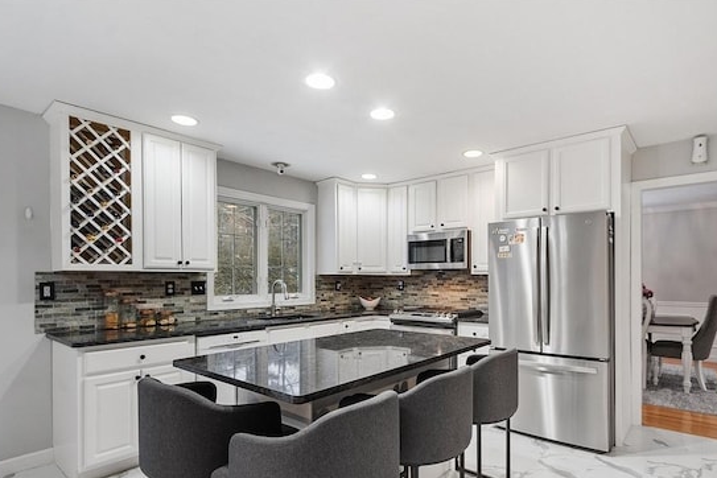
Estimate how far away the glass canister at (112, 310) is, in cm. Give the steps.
Edges: (111, 291), (111, 329)
True span ≈ 28.1 cm
Span in the image = 329 − 291 = 38 px
Focal length ≈ 420 px
Distance from the camera = focal length × true span ÷ span in the image = 420 × 28.1 ÷ 38 = 310.6 cm
